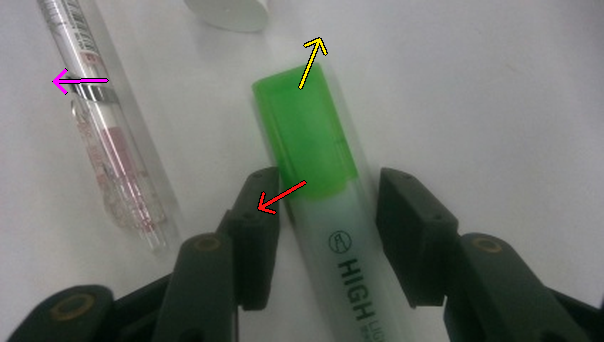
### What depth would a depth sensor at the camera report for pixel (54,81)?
4.3 in

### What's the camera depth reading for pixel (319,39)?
4.3 in

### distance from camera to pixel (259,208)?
2.8 in

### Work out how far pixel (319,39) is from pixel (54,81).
3.7 in

